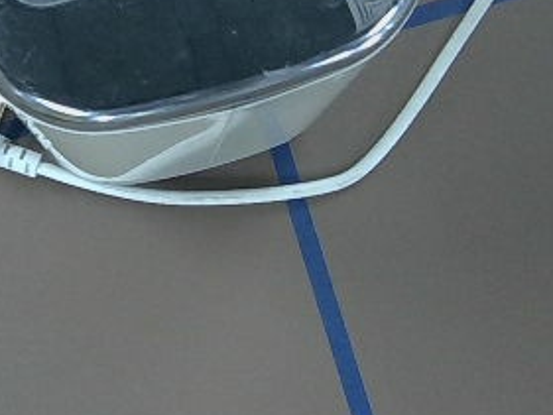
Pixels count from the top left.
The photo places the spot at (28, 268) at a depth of 44 centimetres.
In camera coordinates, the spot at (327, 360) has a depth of 45 centimetres.
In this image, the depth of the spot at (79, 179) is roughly 43 centimetres.
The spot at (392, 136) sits 46 centimetres from the camera.
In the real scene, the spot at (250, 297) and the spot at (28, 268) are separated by 11 centimetres, point to point.
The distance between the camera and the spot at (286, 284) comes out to 46 centimetres.
